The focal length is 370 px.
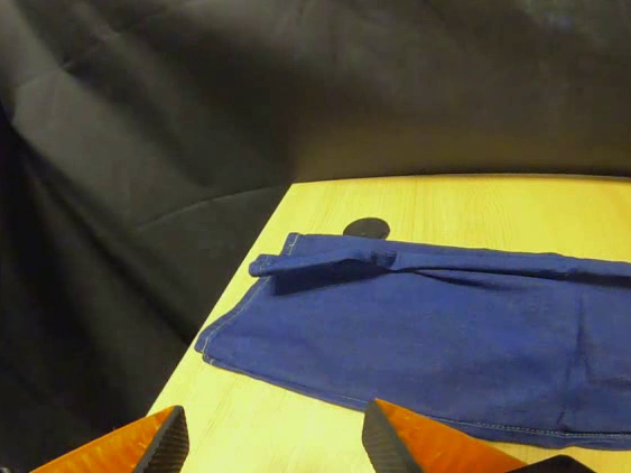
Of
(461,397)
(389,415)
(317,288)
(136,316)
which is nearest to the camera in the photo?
(389,415)

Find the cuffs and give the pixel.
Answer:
(271, 304)

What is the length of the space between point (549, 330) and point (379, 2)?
0.31 m

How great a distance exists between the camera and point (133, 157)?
37.1 centimetres

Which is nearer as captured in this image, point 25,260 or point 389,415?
point 389,415

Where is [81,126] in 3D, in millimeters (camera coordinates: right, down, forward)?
(-272, -159, 344)

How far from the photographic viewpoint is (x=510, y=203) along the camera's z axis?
304 mm

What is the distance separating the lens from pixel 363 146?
1.174 ft

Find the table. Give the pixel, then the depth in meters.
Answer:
(560, 201), 0.288 meters

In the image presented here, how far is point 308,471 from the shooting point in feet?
0.53

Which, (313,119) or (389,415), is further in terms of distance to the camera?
(313,119)

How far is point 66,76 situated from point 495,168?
0.49 m

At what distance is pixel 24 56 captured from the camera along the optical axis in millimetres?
279

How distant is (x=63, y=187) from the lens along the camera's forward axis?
0.38m

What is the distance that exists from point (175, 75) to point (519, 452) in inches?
17.47

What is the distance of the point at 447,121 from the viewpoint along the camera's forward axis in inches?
12.44

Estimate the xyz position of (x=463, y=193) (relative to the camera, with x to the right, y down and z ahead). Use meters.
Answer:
(0.147, -0.050, 0.333)

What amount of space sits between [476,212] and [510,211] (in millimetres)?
33

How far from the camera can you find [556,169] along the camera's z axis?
1.034 feet
